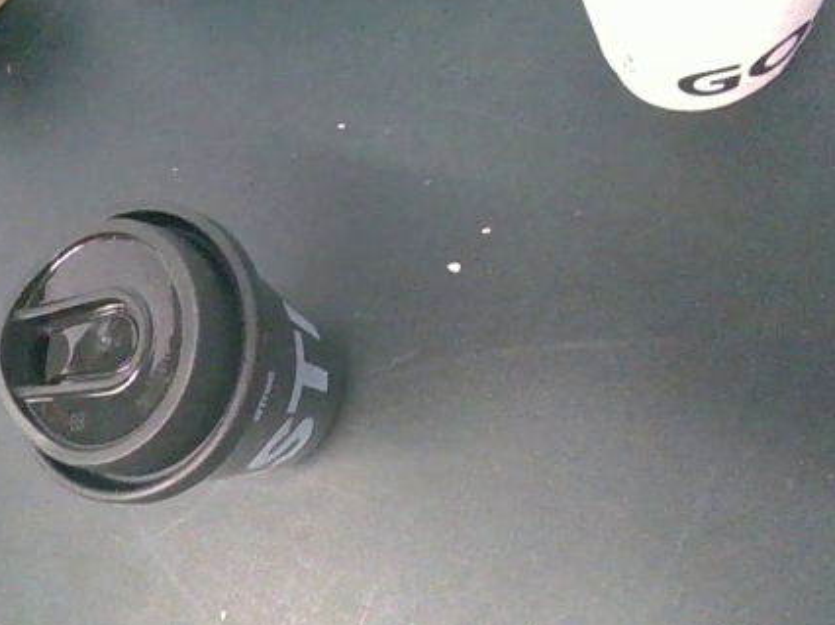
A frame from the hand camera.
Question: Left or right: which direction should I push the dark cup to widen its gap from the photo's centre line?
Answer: left

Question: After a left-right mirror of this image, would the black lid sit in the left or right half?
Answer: right

